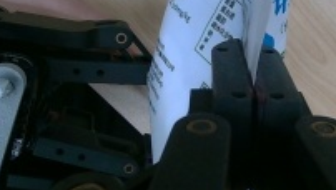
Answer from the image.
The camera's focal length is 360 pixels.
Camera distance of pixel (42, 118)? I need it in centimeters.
~18 centimeters.

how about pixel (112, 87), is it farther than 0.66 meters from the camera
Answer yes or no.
No.

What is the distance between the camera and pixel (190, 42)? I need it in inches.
~6 inches.

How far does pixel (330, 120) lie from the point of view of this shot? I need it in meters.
~0.07 meters.

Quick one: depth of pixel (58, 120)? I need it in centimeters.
~19 centimeters.

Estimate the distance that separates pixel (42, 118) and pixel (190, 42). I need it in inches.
~3 inches.

